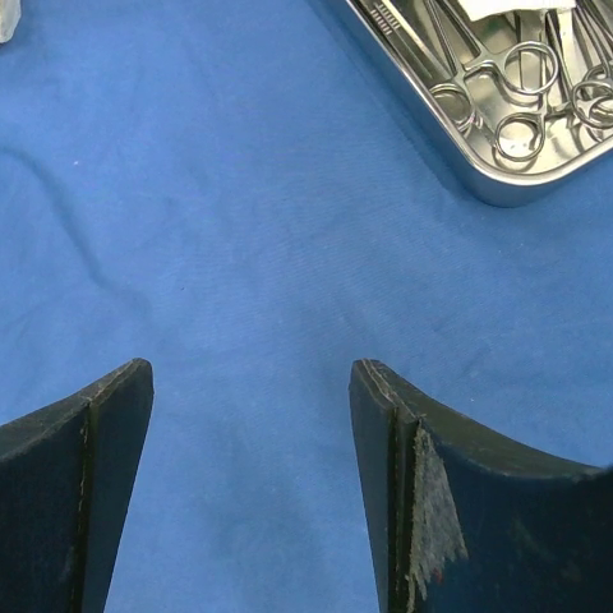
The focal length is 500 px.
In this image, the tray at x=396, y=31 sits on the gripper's right.
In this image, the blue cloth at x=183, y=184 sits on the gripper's left.
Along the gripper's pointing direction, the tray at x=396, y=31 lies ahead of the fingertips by 22.6 cm.
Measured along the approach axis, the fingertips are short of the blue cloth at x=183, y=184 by 16.9 cm.
